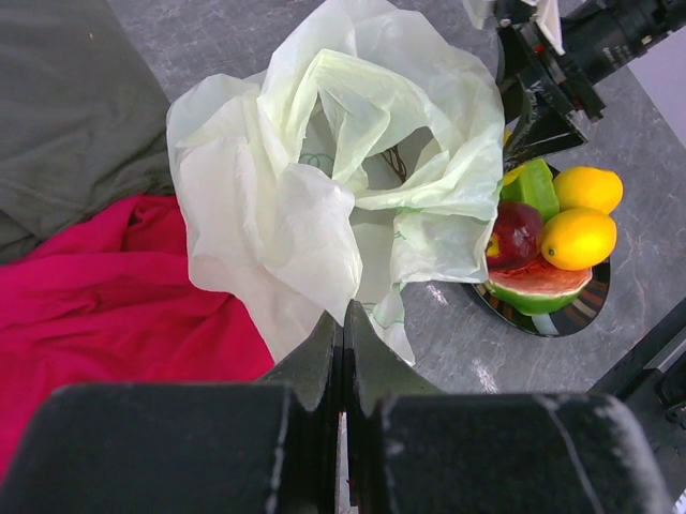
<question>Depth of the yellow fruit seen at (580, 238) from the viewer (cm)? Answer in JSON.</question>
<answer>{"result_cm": 42.0}</answer>
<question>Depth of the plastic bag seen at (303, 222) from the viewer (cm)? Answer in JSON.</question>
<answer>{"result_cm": 17.5}</answer>
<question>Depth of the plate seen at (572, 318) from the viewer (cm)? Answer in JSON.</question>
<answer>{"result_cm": 46.8}</answer>
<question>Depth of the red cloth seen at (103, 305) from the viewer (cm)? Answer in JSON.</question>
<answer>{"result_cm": 31.5}</answer>
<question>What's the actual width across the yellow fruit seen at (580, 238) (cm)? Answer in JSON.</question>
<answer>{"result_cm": 7.4}</answer>
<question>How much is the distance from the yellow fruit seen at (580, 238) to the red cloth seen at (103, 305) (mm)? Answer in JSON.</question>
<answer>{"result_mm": 435}</answer>
